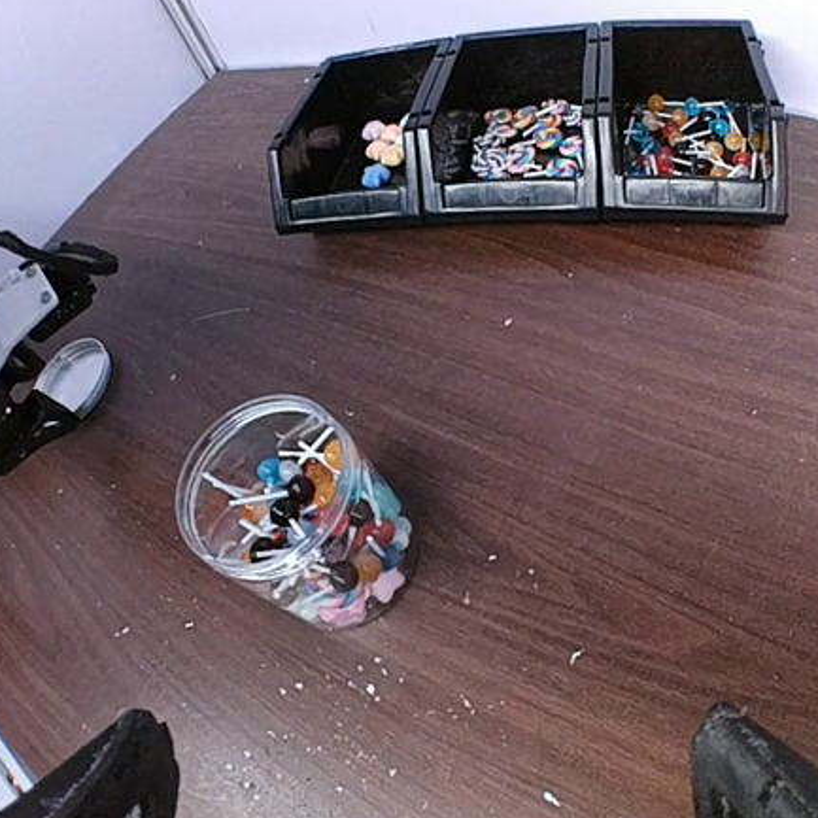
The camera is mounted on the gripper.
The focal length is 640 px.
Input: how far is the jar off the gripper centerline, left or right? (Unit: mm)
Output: Left 66 millimeters
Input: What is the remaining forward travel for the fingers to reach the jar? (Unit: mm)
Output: About 188 millimeters
